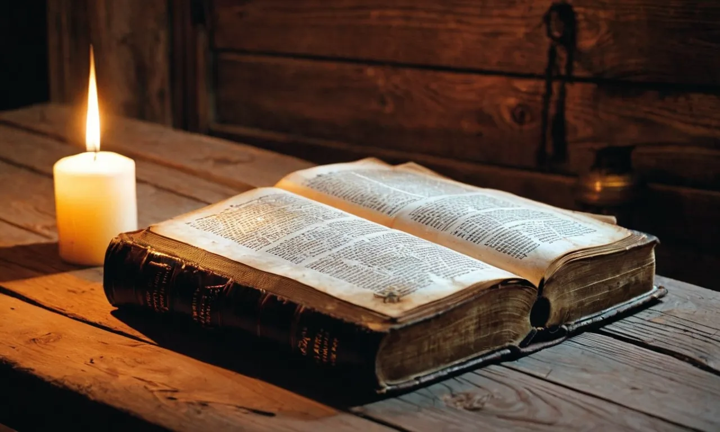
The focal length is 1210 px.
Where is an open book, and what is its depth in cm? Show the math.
Position in the image: (385, 270)
Edges: (108, 262), (653, 275)
Apparent size = √((653 − 108)² + (275 − 262)²) = 545 px
Real size ≈ 37.3 cm
Distance = focal length × real size ÷ apparent size = 1210 × 37.3 ÷ 545 = 82.8 cm
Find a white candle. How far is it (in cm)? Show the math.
Position in the image: (94, 193)
Edges: (89, 265), (91, 46)
Apparent size = √((91 − 89)² + (265 − 46)²) = 219 px
Real size ≈ 17.3 cm
Distance = focal length × real size ÷ apparent size = 1210 × 17.3 ÷ 219 = 95.6 cm
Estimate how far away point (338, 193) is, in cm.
95.6
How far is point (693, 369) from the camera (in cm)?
80.3
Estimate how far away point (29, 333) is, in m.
0.836
